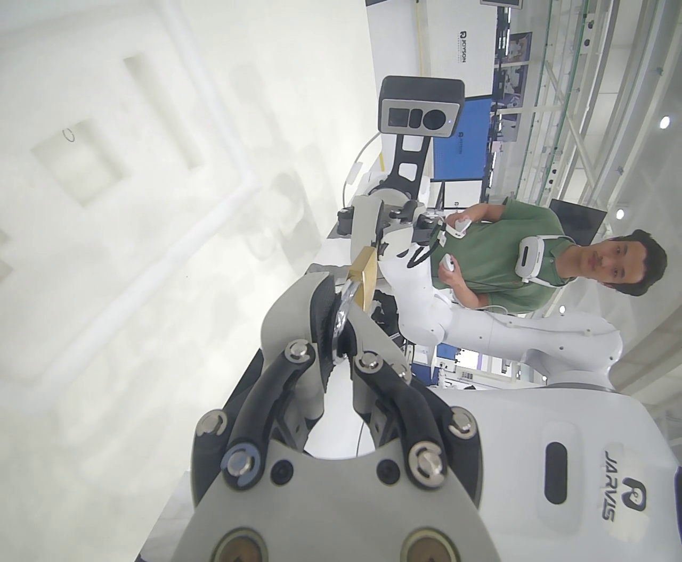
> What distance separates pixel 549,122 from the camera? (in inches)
Around 154.8 inches.
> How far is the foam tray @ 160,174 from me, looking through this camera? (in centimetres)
Around 22.1 centimetres.
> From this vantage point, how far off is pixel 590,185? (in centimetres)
Around 388.8 centimetres.
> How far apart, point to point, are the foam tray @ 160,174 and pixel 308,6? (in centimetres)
Around 42.6 centimetres.
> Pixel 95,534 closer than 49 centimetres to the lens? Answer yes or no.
Yes.
